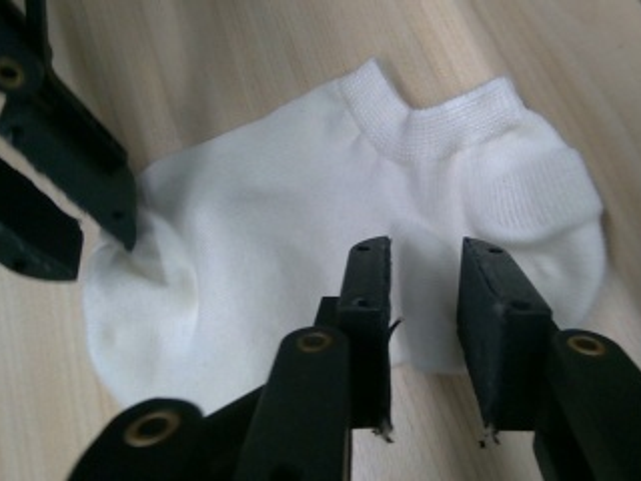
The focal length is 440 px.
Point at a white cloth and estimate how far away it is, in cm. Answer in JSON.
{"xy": [355, 167], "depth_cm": 13.1}
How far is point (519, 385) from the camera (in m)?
0.071
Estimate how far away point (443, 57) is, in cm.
13.3
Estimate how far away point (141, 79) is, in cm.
15.0
